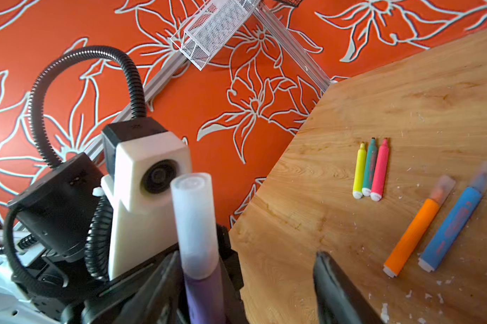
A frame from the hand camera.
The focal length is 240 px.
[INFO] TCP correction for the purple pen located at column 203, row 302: left by 1.7 cm, down by 1.2 cm
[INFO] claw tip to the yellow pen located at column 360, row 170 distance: 37.6 cm
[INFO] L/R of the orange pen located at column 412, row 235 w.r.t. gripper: right
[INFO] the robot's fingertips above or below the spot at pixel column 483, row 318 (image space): above
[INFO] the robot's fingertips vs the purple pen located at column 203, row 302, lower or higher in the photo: higher
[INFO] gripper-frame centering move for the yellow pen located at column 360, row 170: right by 20.0 cm, down by 15.9 cm
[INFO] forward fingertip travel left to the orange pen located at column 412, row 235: 13.1 cm
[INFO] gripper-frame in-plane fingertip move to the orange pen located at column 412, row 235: right by 19.5 cm, down by 14.2 cm
